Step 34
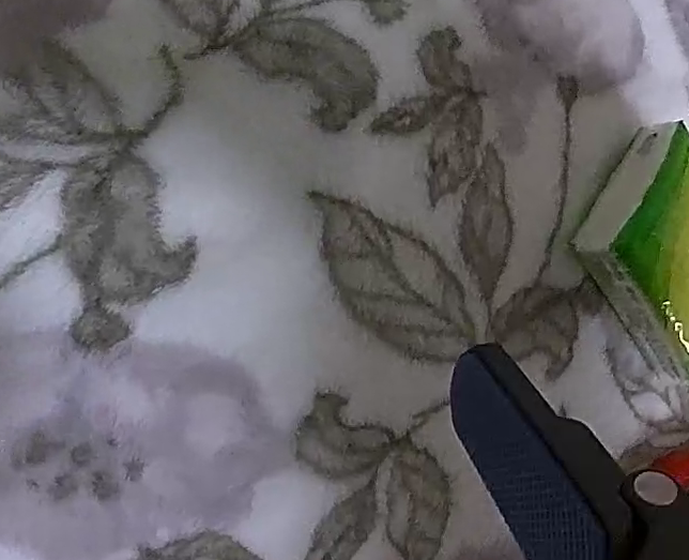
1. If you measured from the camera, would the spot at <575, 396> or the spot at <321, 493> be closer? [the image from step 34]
the spot at <321, 493>
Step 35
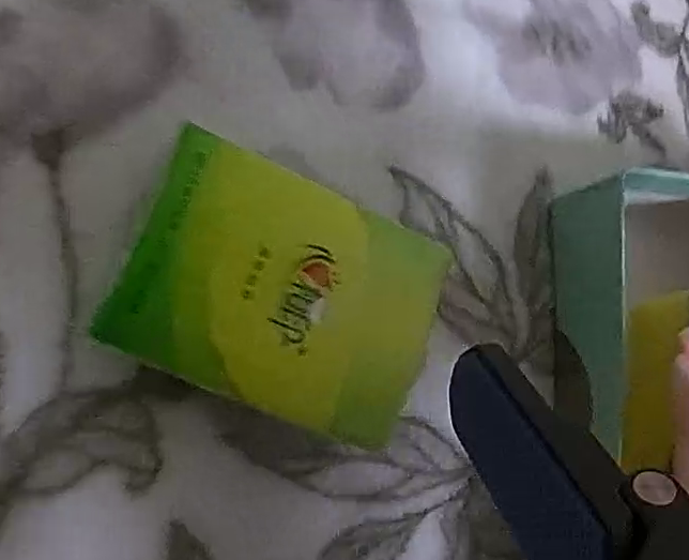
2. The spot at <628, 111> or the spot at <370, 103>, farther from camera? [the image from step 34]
The spot at <628, 111> is the farther one.
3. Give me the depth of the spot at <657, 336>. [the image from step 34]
It's 17.5 cm away.
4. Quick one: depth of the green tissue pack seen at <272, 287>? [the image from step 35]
Approximately 12.3 cm.
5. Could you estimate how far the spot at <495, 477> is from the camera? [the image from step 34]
It's roughly 10.8 cm from the lens.
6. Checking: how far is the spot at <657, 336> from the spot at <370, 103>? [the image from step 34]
approx 10.6 cm
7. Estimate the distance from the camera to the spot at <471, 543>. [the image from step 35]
Around 16.1 cm.
